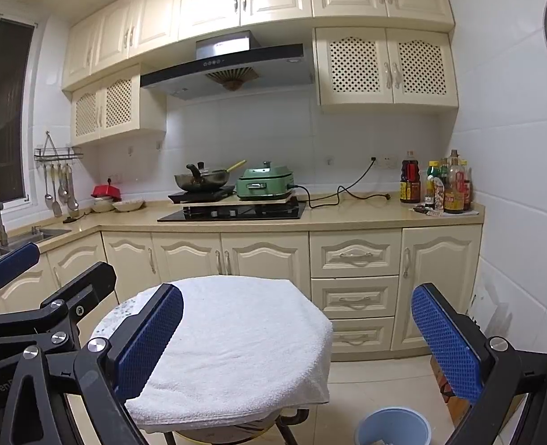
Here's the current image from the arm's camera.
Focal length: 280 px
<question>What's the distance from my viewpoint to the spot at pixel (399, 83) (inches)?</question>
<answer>45.0</answer>
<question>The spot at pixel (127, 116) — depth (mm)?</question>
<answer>1485</answer>
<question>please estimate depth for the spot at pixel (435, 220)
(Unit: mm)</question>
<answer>1038</answer>
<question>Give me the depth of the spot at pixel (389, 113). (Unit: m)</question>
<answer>1.444</answer>
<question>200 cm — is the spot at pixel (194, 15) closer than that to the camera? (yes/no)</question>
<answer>Yes.</answer>
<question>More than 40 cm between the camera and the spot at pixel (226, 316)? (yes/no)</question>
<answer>Yes.</answer>
